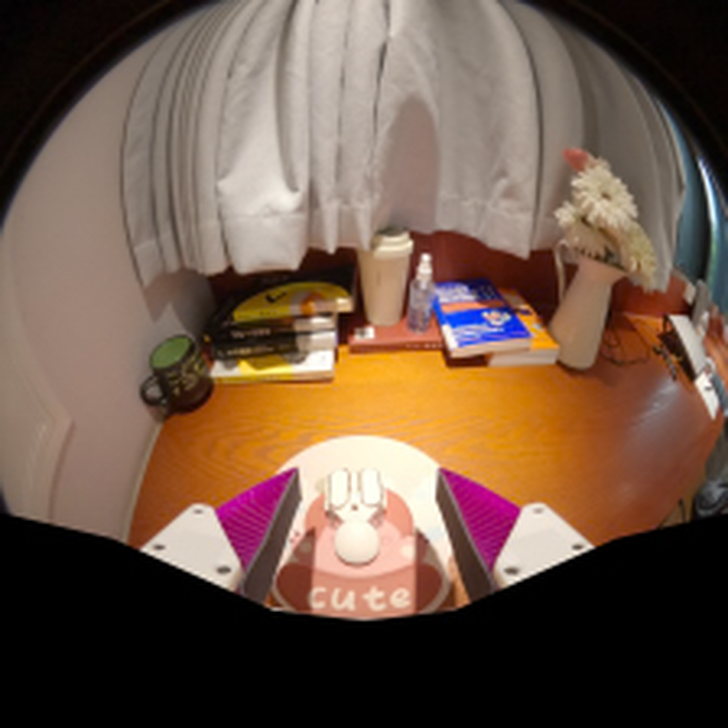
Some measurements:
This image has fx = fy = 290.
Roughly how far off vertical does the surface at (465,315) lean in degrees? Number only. 84
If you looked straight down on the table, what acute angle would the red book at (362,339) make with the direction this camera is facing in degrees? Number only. 86
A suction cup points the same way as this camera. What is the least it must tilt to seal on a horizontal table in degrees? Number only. 48
